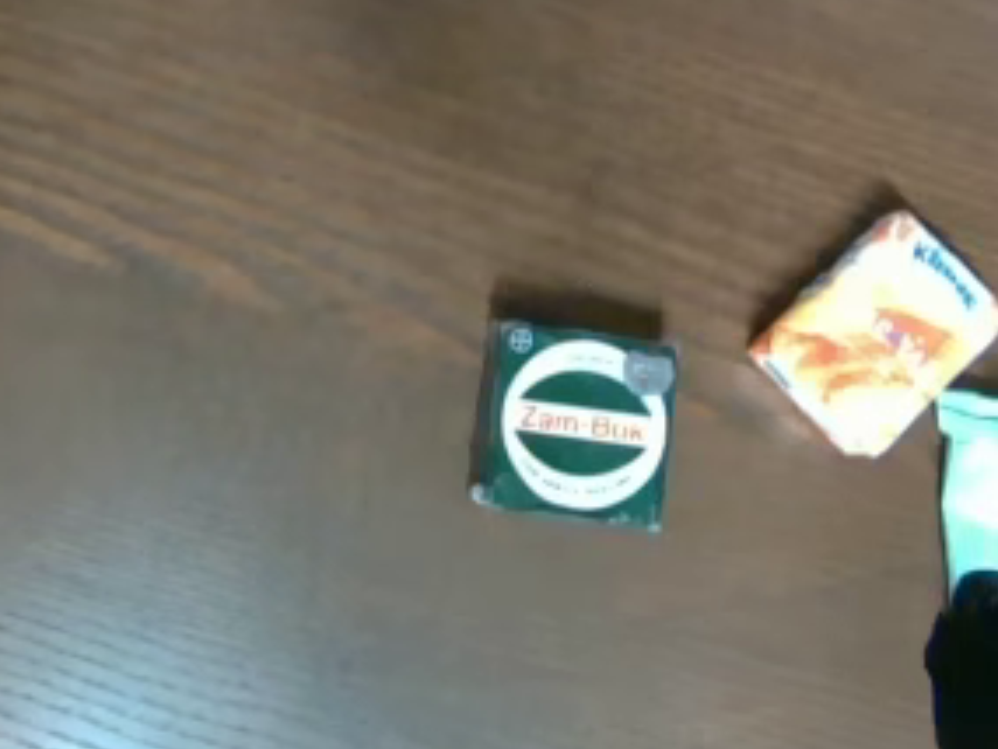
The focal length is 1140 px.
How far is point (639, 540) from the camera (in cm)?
40.4
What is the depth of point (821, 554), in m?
0.407
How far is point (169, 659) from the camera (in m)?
0.389
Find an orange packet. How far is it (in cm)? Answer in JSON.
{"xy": [894, 323], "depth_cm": 38.9}
